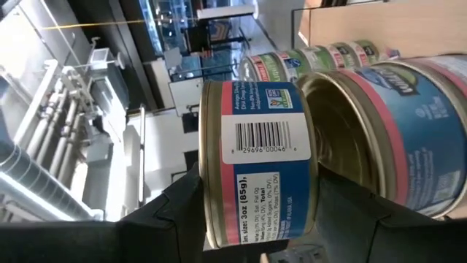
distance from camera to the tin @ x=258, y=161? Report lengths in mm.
85 millimetres.
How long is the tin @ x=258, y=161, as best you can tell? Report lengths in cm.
6.6 centimetres.
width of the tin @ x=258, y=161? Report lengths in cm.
4.3 centimetres.
